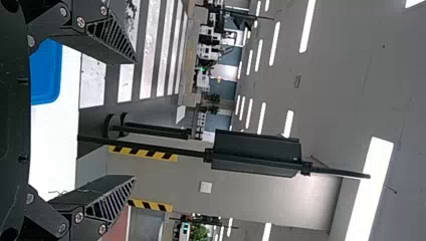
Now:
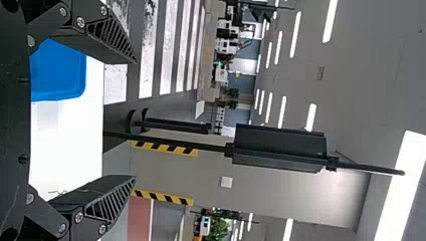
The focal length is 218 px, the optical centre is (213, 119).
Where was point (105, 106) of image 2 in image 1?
[81, 110]
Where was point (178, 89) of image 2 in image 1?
[158, 94]
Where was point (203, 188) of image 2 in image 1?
[182, 193]
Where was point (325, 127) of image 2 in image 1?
[302, 133]
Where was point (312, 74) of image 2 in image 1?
[290, 82]
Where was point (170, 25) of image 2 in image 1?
[151, 29]
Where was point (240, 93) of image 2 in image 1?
[221, 99]
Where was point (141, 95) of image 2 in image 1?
[120, 99]
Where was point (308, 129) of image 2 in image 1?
[286, 135]
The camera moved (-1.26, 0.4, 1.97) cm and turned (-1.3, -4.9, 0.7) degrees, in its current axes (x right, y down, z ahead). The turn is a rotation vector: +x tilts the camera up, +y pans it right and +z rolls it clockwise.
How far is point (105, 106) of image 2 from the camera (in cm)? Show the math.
In image 1: (81, 110)
Lens distortion: small
With the camera's turn undone = (81, 110) rotated by (1.3, 4.9, -0.7) degrees = (105, 107)
Shift in y = 107 − 106 = 1 px, too small to triangulate
Estimated depth ≈ 194.2 cm
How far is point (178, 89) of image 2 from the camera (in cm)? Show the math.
In image 1: (158, 94)
Lens distortion: small
With the camera's turn undone = (158, 94) rotated by (1.3, 4.9, -0.7) degrees = (177, 90)
Shift in x = 177 − 178 = -1 px, too small to triangulate
Estimated depth ≈ 436.7 cm
